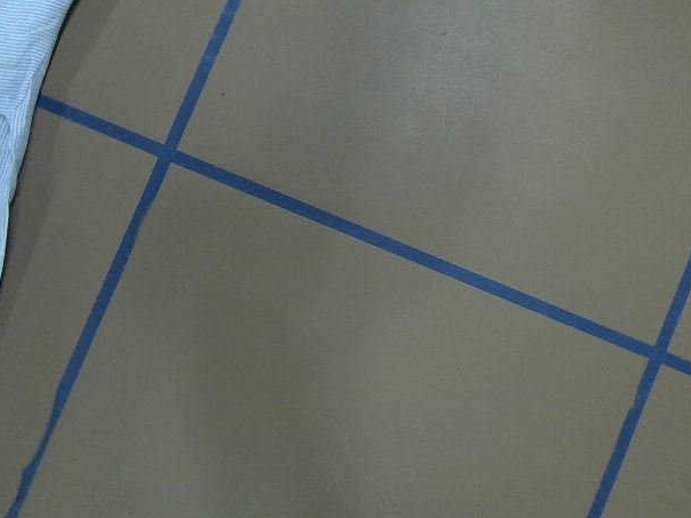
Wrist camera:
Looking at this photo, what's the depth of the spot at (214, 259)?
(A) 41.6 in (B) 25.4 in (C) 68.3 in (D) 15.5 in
(D) 15.5 in
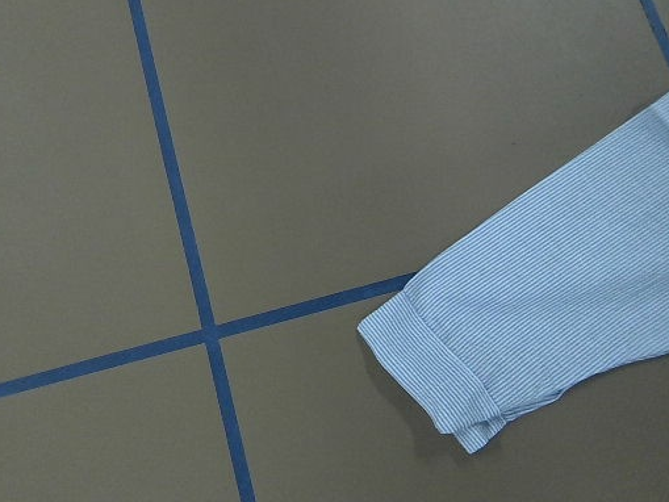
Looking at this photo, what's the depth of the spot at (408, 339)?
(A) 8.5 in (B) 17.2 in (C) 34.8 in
(B) 17.2 in
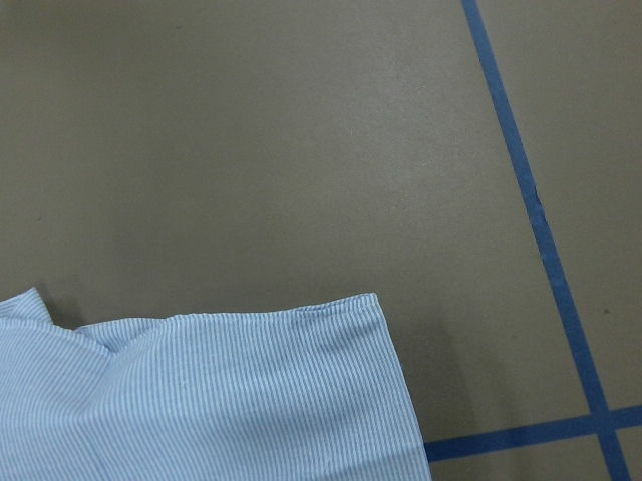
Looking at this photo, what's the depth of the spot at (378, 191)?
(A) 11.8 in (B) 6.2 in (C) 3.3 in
(A) 11.8 in
